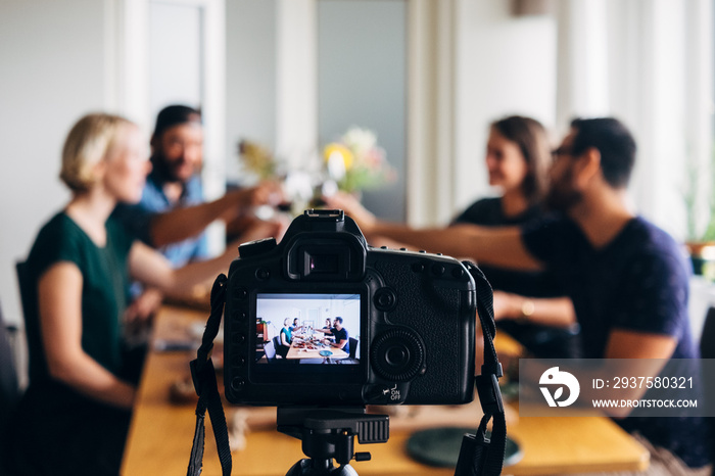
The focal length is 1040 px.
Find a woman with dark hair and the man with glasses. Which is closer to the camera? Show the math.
Woman with dark hair: pixel (514, 205), depth ≈ 352.0 cm
Man with glasses: pixel (592, 271), depth ≈ 245.2 cm
Comparison: 245.2 < 352.0
Closer to the camera: man with glasses
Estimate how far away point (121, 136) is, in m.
2.635
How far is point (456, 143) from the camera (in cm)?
485.8
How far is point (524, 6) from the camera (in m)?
4.777
